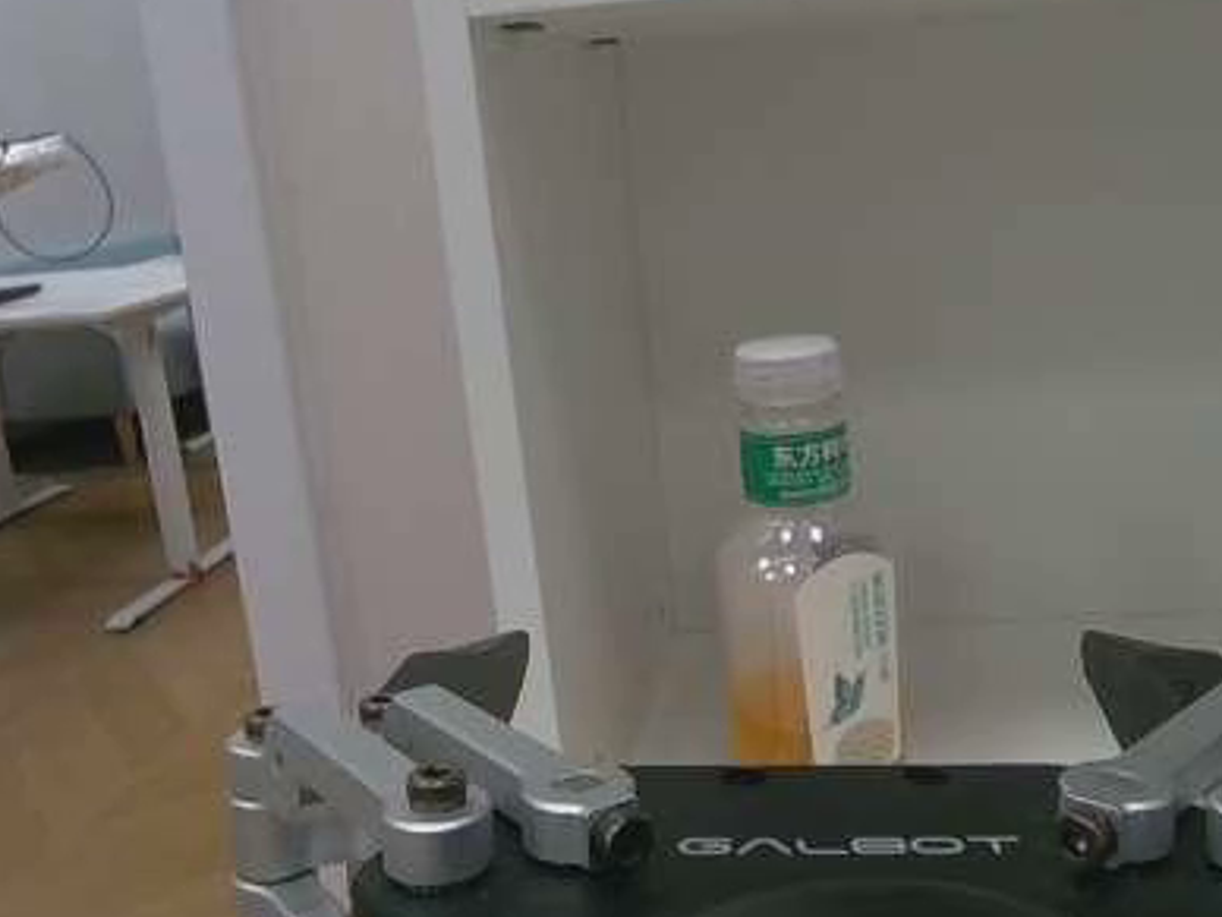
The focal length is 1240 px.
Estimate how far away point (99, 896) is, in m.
1.775
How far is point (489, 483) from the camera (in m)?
0.443
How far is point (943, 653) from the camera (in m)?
0.651
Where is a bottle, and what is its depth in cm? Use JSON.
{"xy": [807, 600], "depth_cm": 44.8}
